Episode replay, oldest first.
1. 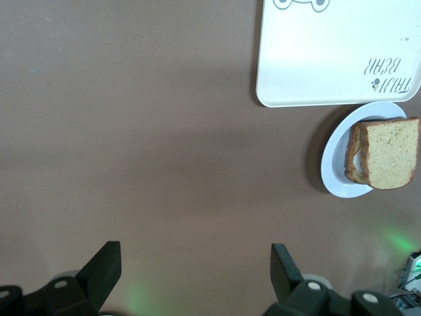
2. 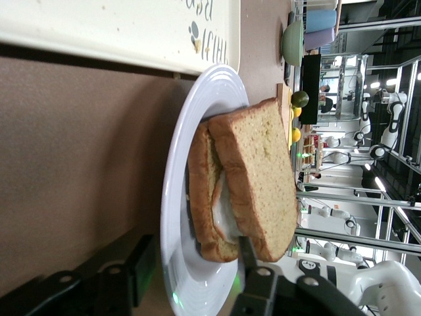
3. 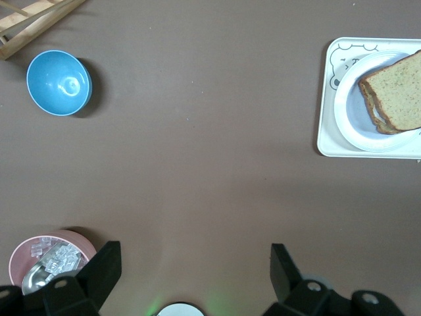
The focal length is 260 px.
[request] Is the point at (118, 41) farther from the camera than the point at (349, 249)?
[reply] No
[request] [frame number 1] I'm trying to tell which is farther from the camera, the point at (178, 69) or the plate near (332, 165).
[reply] plate near (332, 165)
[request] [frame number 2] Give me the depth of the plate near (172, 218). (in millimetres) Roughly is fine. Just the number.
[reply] 144
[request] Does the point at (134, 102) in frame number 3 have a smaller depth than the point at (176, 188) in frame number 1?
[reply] No
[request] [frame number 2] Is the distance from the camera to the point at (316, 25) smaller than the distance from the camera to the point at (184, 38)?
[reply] No
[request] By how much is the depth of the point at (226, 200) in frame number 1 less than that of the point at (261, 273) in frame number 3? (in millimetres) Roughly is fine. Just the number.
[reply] 154
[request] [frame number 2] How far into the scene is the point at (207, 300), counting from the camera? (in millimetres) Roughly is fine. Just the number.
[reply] 210
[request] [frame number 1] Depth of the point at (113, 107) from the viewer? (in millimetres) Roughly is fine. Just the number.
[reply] 393
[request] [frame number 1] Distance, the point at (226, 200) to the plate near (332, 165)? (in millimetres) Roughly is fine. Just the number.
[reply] 243
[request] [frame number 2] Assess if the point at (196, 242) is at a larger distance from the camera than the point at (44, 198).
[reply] Yes
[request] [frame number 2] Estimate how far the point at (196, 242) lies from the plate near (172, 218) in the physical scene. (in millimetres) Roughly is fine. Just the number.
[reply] 114
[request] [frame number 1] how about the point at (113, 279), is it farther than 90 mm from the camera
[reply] Yes
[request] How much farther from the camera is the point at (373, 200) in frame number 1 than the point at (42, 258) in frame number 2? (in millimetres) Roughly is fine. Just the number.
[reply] 553
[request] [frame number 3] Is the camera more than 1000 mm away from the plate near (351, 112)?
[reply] No
